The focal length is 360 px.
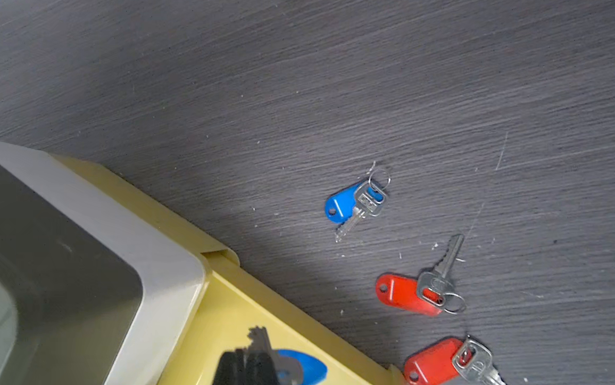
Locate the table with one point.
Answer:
(590, 92)

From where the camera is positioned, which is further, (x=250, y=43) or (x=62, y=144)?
(x=62, y=144)

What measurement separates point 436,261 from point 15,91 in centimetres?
51.4

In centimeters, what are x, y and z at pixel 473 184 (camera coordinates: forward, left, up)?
(29.3, -12.2, 0.7)

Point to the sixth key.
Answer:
(304, 372)

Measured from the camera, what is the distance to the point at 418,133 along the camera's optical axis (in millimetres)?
304

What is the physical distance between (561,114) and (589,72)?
3.4 cm

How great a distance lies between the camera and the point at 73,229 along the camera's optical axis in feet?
0.588

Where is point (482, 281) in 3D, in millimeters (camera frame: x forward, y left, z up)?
(287, -124, -59)

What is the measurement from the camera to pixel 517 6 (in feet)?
0.983

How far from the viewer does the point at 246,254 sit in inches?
12.73

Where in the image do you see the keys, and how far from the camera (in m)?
(411, 295), 0.293 m

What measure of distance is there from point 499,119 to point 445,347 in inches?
6.45

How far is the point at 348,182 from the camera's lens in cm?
31.1

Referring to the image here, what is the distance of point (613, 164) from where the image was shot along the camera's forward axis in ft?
0.915

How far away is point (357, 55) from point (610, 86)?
17.8cm

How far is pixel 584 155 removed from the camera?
0.926 feet

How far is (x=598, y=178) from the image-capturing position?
279 millimetres

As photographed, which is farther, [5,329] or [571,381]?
[571,381]

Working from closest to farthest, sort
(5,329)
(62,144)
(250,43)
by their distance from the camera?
(5,329)
(250,43)
(62,144)
